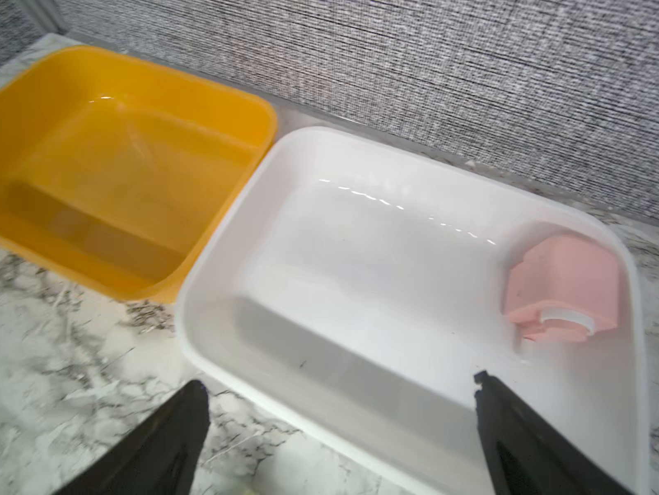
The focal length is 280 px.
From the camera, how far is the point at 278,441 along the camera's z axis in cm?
25.5

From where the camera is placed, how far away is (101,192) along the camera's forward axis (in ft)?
1.226

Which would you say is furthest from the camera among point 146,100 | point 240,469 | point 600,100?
point 146,100

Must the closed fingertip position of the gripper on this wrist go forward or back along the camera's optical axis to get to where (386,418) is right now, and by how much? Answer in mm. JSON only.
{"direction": "forward", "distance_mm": 158}

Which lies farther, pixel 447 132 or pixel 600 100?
pixel 447 132

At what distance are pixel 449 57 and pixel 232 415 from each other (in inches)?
16.69

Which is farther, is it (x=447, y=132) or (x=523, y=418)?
(x=447, y=132)

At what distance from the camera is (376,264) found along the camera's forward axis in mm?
310

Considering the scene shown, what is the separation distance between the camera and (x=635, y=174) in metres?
0.317

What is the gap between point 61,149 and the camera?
0.406 m

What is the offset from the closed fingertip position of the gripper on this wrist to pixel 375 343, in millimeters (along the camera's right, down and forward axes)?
(42, 41, 182)

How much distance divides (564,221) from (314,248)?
25.1cm

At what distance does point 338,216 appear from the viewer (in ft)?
1.099

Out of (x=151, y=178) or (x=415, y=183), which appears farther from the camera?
(x=151, y=178)

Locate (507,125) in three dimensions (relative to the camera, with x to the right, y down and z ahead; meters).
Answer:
(0.227, -0.145, 0.339)

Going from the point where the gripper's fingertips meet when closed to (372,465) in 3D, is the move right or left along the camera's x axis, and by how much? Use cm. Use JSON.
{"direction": "right", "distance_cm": 2.5}

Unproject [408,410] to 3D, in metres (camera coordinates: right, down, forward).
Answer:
(0.073, 0.140, 0.256)

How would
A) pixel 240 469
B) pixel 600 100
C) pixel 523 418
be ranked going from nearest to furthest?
pixel 523 418
pixel 240 469
pixel 600 100

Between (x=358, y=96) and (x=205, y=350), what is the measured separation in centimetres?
36.1

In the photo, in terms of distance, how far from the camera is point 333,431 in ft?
0.648

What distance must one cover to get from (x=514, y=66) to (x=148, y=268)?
0.463 metres

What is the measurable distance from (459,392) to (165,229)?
1.204 ft

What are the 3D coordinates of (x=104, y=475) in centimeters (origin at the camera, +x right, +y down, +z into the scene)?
(-4.9, 4.6, 6.3)

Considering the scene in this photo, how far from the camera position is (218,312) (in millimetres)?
295

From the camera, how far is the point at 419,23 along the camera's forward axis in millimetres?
301

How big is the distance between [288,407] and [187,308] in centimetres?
11.6

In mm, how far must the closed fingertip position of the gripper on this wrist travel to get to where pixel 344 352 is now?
188
